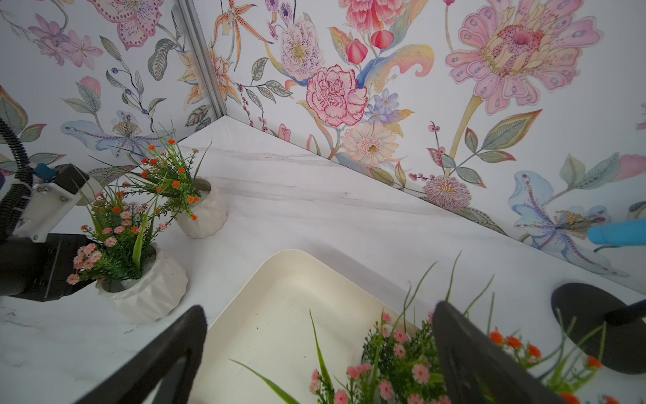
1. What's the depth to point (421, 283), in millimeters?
about 387 mm
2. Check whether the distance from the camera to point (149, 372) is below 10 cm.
yes
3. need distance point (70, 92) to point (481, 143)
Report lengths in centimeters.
about 82.1 cm
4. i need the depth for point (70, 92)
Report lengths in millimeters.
about 478 mm
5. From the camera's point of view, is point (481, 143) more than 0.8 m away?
no
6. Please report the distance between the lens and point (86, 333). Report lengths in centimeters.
about 34.6 cm
